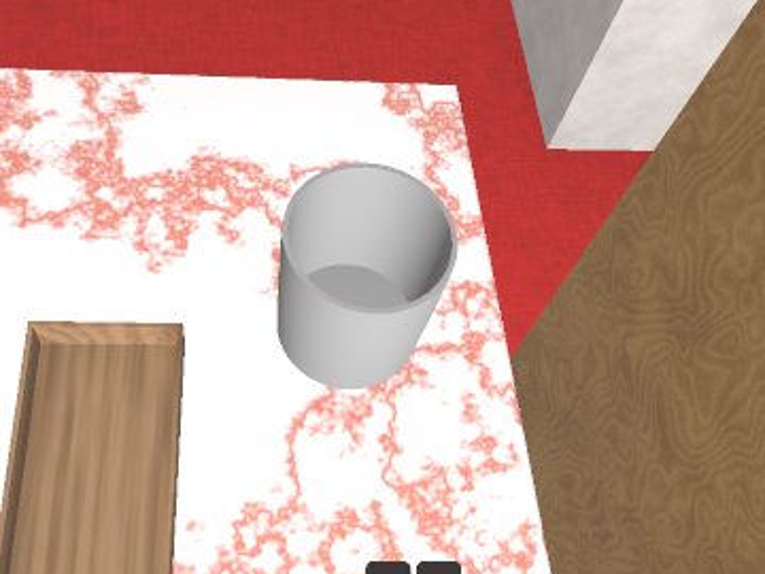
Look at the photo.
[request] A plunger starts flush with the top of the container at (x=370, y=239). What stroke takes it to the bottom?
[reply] Approx. 73 millimetres.
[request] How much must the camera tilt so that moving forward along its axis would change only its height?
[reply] Approx. 30 deg.
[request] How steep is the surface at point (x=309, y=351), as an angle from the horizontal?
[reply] Approx. 88 deg.
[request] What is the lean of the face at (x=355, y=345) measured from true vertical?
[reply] Approx. 1 deg.
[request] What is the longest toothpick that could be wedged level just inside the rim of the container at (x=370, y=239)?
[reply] Approx. 61 millimetres.
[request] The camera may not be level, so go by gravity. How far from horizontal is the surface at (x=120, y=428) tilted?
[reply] Approx. 0 deg.
